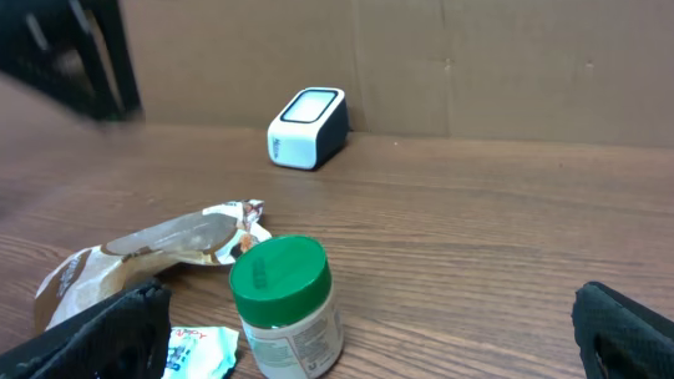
Query: In which lateral direction, left or right, does the green-lidded jar sit relative to the gripper?
Result: left
Query: What's the remaining forward stroke to the green-lidded jar (metres)? No need to be exact.
Result: approximately 0.13 m
